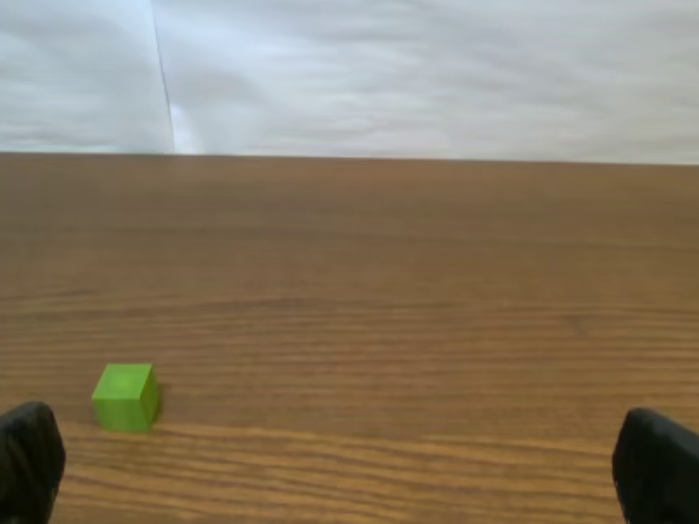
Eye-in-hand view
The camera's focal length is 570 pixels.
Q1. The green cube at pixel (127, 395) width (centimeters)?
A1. 3.4 cm

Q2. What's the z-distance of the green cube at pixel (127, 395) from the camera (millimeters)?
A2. 307 mm

